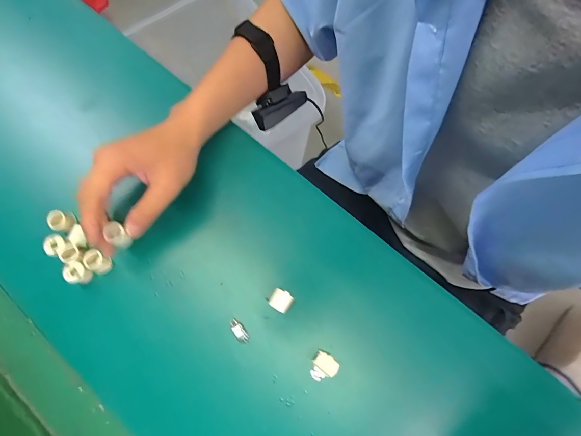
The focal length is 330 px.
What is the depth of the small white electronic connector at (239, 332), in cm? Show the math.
Edge pixels: (232, 319), (246, 343)
Physical span ≈ 2.8 cm
Span in the image = √((246 - 232)² + (343 - 319)²) = 28 px
Depth = focal length × physical span / span in the image = 330 × 2.8 / 28 = 33.0 cm
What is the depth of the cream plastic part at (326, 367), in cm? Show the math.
Edge pixels: (321, 350), (321, 380)
Physical span ≈ 3.0 cm
Span in the image = 380 - 350 = 30 px
Depth = focal length × physical span / span in the image = 330 × 3.0 / 30 = 33.0 cm
